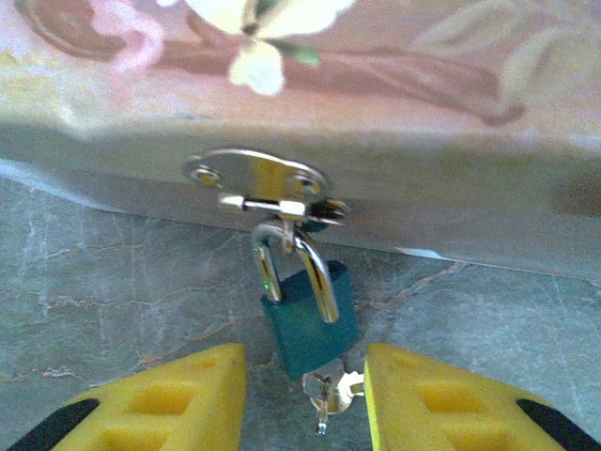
How far are you from the small bluish padlock? Measure from the fingertips.
roughly 1.3 cm
